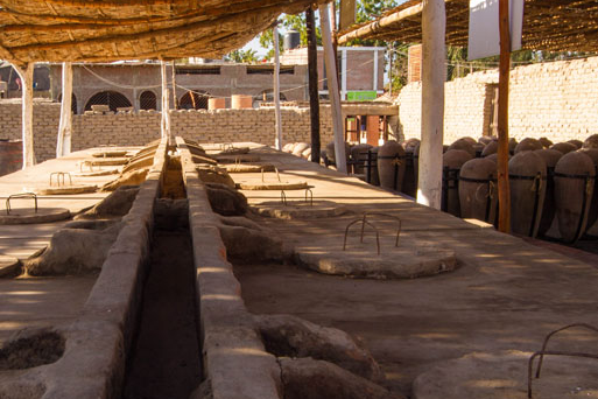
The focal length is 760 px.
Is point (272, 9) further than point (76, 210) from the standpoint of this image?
Yes

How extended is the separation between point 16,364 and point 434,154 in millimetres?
5367

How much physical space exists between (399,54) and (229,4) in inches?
1477

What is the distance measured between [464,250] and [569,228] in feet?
16.1

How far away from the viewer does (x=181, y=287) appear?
4588 mm

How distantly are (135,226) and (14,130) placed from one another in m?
19.4

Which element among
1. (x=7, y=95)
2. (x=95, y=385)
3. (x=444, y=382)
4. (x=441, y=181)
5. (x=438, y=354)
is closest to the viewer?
(x=95, y=385)

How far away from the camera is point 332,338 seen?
2549 mm

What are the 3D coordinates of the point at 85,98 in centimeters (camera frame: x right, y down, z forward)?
(-969, -452, 3415)

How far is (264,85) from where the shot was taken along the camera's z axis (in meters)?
33.8

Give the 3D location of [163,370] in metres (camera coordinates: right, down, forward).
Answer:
(-0.56, 0.71, 3.08)

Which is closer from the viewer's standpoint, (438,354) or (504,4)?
(438,354)

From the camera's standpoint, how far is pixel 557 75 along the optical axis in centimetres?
1917

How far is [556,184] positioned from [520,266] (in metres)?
5.36

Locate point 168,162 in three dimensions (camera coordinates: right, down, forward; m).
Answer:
(-1.82, -0.49, 10.45)

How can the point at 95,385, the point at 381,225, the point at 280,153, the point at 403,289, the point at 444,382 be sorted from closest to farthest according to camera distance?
the point at 95,385 < the point at 444,382 < the point at 403,289 < the point at 381,225 < the point at 280,153

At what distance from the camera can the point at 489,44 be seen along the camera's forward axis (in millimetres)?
7321

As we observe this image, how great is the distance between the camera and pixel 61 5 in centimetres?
872

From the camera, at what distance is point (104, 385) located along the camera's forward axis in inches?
77.4

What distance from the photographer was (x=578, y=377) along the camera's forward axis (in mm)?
2521

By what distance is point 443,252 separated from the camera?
4.70 meters

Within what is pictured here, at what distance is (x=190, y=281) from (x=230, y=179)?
372 cm

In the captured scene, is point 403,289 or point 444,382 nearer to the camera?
point 444,382
